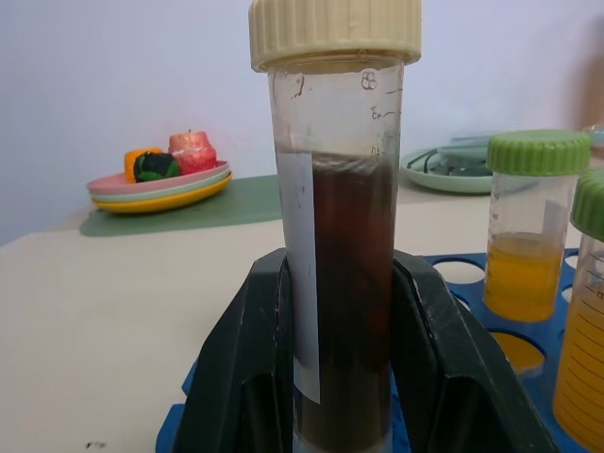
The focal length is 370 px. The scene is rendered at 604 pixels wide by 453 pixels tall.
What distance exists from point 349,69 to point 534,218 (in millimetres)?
111

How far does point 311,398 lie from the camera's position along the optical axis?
8.6 cm

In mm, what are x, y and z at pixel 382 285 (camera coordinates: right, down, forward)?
(17, 12, 78)

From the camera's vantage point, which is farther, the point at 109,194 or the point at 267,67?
the point at 109,194

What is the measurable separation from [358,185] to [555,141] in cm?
9.8

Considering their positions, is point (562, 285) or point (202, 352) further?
point (562, 285)

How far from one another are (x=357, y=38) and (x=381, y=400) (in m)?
0.08

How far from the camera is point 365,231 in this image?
7.3 centimetres

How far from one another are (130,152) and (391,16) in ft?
1.85

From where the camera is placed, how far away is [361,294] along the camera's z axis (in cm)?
7.6

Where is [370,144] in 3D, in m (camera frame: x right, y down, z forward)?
(0.013, -0.016, 0.070)

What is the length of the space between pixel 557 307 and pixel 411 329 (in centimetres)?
12.5

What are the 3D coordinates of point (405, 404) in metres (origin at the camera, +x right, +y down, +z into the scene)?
(0.020, 0.035, 0.073)

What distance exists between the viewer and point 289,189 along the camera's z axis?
0.08m

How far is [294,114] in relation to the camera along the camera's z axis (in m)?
0.07

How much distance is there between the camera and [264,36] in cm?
6.8

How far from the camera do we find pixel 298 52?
6.4 cm

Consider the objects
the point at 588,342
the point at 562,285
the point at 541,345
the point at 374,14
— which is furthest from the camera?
the point at 562,285

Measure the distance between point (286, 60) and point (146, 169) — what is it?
0.46 m

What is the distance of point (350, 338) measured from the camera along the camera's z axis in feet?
0.26

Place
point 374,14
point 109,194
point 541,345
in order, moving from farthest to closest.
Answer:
point 109,194
point 541,345
point 374,14

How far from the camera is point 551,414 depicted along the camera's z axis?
112 mm
